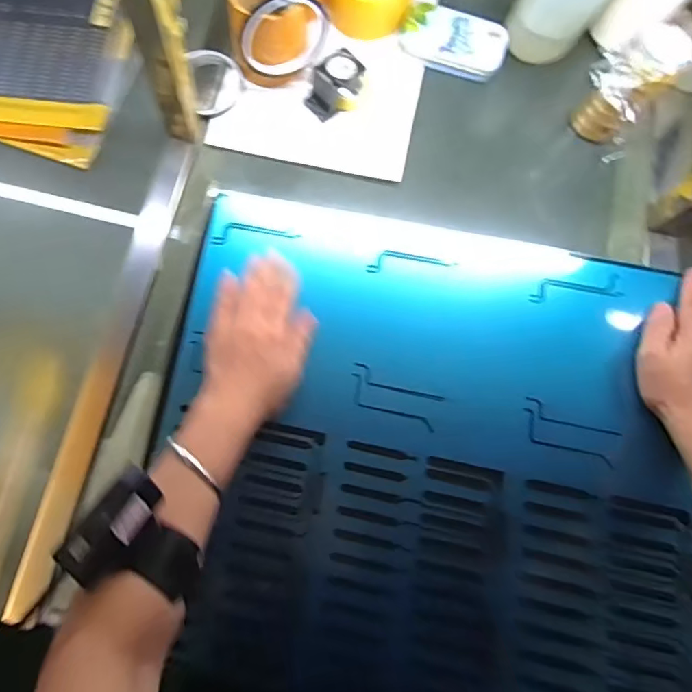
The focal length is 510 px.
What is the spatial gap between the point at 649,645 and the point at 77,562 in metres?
0.463

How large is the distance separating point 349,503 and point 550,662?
7.99 inches

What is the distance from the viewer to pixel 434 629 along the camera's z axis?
0.484 metres

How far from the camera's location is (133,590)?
314 millimetres

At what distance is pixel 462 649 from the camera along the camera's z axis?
485 mm

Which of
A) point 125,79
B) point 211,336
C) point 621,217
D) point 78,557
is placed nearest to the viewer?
point 78,557

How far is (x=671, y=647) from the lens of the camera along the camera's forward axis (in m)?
0.501

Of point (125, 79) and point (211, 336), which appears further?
point (125, 79)

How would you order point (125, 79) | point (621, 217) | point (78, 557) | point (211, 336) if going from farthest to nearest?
1. point (621, 217)
2. point (125, 79)
3. point (211, 336)
4. point (78, 557)

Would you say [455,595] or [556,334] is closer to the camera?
[455,595]

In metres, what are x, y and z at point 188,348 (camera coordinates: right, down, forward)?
(-0.156, 0.001, 0.483)

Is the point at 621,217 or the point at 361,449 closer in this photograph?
the point at 361,449

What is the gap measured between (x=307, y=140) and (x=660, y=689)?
582mm

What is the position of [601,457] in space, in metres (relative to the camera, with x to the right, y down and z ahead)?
(0.222, 0.096, 0.524)

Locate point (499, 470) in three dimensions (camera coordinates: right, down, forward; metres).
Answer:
(0.130, 0.107, 0.503)

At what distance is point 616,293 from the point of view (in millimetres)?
551

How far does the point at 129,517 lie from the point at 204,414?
0.118 m

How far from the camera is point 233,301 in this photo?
481mm

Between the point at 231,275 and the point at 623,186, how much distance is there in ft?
1.392

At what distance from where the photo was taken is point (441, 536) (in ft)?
1.607

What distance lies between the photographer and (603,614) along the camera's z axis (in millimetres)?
501

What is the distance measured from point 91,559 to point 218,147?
0.417 metres

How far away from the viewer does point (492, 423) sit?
0.513 m
